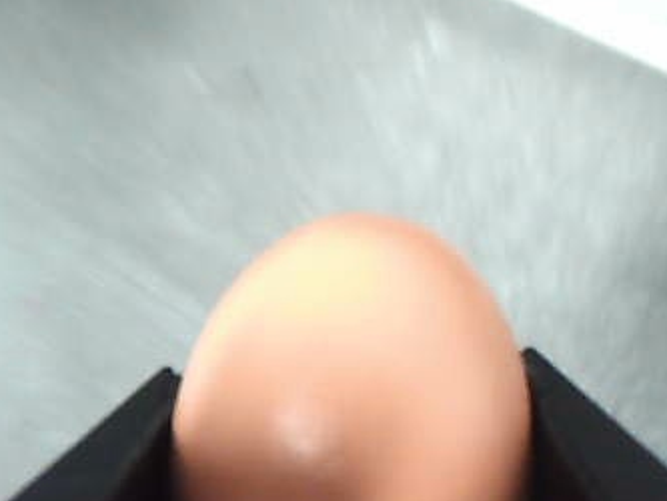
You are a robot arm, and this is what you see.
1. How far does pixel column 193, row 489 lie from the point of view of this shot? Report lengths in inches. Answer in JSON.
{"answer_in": 3.9}
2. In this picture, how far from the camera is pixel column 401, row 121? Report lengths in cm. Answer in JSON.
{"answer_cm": 30.2}
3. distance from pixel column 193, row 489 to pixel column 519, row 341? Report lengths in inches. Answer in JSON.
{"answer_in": 7.8}
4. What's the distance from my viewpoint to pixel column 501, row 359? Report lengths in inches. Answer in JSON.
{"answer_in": 4.1}
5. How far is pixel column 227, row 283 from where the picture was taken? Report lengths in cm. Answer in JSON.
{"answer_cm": 30.6}
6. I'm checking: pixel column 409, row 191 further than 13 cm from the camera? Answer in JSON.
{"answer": true}
